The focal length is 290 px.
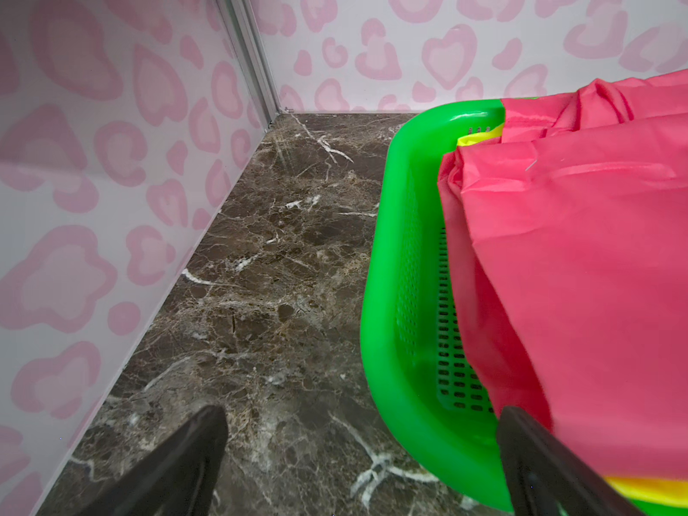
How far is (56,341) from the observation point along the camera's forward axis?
0.280m

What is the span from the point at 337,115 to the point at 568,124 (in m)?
0.348

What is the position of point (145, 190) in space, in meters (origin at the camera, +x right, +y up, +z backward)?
(-0.233, 0.075, -0.357)

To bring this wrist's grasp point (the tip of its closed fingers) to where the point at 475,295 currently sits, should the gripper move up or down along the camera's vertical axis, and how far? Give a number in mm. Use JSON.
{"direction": "up", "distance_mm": 31}

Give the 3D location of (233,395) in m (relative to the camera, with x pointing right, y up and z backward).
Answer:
(-0.088, -0.104, -0.239)

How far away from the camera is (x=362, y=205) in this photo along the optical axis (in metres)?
0.344

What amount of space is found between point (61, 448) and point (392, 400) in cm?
30.6

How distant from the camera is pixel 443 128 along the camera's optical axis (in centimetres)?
24.2

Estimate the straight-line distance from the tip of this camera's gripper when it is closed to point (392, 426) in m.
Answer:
0.045

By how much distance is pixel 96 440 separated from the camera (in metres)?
0.235

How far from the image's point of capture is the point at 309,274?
0.975 ft

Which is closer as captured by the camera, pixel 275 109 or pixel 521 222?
pixel 521 222

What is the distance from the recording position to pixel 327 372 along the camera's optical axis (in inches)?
9.39

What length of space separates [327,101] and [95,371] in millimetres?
435

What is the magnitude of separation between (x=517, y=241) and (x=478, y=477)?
11.0 cm

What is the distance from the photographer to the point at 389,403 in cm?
13.4

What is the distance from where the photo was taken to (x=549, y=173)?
18.1 cm

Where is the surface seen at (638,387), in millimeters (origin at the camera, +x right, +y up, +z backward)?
(105, -43, -96)

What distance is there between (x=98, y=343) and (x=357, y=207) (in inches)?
11.50

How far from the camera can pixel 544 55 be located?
0.353 metres

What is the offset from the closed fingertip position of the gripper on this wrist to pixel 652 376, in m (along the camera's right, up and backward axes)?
(0.106, 0.010, -0.002)

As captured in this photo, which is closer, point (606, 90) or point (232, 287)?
point (606, 90)

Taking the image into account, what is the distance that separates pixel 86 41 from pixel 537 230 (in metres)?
0.411

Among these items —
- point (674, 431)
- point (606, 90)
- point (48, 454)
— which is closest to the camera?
point (674, 431)

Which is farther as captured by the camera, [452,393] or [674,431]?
[452,393]

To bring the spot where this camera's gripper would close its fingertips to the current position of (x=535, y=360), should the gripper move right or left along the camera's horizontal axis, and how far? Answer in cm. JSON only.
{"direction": "right", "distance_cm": 6.8}

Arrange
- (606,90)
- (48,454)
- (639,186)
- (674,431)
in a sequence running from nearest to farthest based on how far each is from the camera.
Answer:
(674,431) → (639,186) → (606,90) → (48,454)
